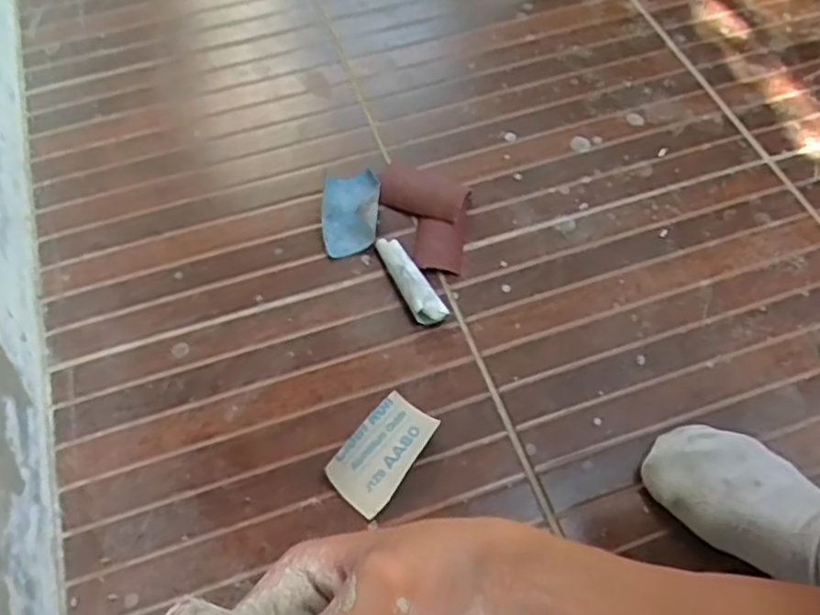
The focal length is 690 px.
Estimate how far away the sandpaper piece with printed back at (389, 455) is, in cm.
59.3
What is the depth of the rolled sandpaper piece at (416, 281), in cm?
67.7
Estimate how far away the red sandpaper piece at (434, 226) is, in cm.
72.0
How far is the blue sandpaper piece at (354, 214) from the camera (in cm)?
71.8
